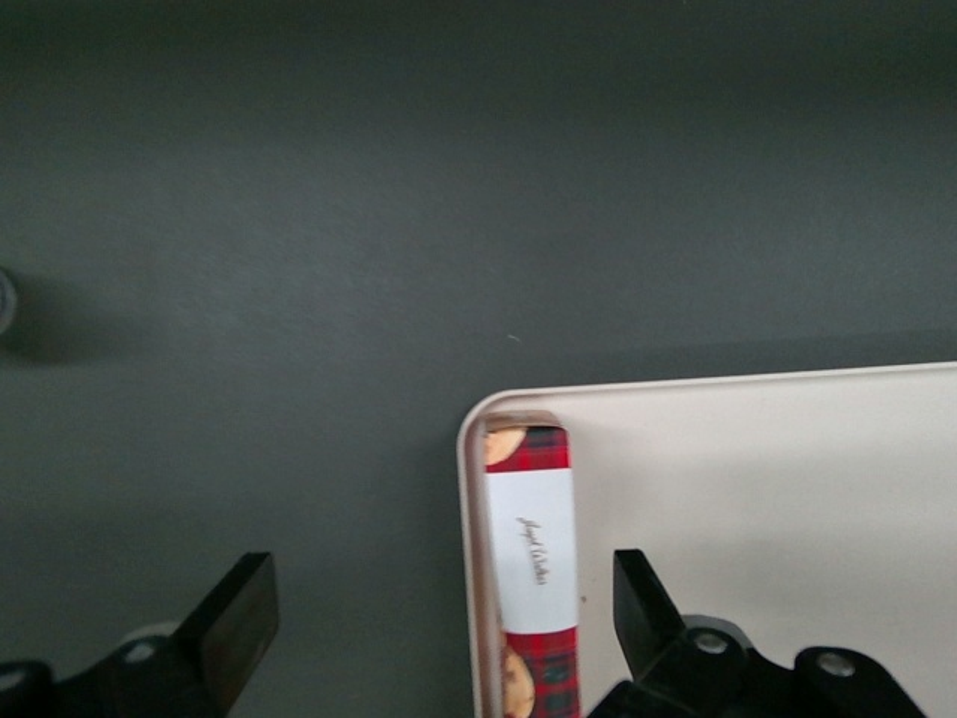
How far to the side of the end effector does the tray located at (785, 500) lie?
185 millimetres to the right
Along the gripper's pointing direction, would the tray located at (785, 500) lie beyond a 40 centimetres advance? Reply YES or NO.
NO
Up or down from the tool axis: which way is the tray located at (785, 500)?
down
